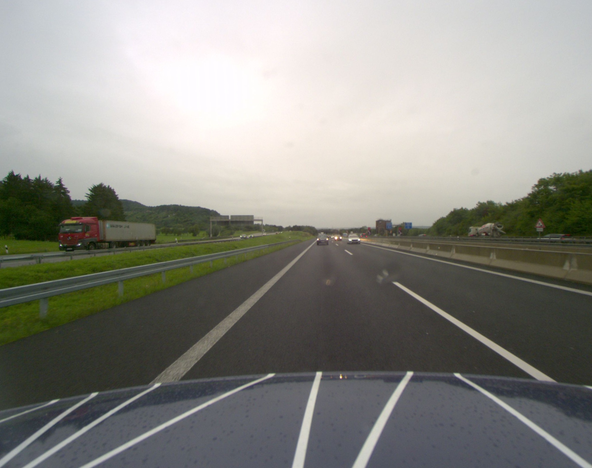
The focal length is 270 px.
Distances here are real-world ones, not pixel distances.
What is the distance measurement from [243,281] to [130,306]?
3696mm

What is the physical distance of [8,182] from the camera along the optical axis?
231 feet

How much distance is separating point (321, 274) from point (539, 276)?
7.49 metres

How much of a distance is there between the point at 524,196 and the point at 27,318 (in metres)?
96.1

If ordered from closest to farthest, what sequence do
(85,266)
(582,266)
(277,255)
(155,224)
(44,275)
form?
(582,266) → (44,275) → (85,266) → (277,255) → (155,224)

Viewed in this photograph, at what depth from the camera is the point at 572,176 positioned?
48.9 meters

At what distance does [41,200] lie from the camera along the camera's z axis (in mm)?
72846

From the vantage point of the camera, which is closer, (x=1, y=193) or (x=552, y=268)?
(x=552, y=268)

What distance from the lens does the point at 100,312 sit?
6.59m

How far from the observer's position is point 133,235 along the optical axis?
132ft

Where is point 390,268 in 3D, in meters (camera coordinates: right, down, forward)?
(4.56, 1.61, 12.34)

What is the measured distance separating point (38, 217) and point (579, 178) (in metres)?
113

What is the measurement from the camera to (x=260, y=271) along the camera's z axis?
12.8 m

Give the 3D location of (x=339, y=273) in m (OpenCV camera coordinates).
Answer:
(1.88, 1.66, 11.05)

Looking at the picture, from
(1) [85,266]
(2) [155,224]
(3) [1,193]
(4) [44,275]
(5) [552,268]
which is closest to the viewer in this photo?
(5) [552,268]

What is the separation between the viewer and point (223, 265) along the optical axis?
14.7 m

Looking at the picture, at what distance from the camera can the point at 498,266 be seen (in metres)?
10.1

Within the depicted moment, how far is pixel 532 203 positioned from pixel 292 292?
74638 millimetres

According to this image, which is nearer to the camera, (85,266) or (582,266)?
(582,266)

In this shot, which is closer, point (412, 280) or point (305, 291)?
point (305, 291)

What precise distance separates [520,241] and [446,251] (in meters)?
25.0

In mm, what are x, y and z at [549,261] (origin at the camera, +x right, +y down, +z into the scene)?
(8070, 855, 7775)

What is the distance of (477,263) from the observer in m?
11.5
